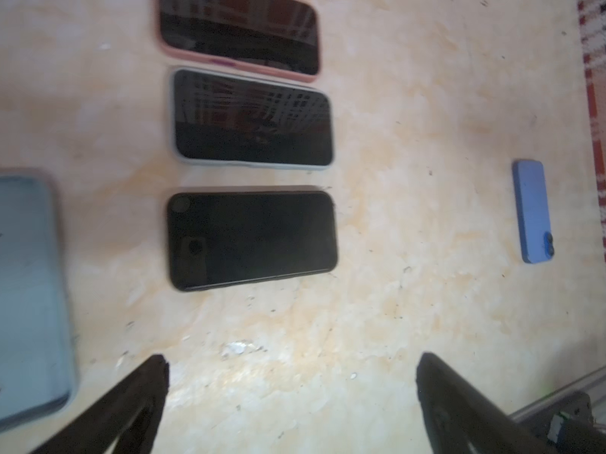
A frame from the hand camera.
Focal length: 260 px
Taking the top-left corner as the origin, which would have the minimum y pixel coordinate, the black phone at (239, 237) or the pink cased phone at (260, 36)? the pink cased phone
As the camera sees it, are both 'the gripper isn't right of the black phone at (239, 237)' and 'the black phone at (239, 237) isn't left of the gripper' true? no
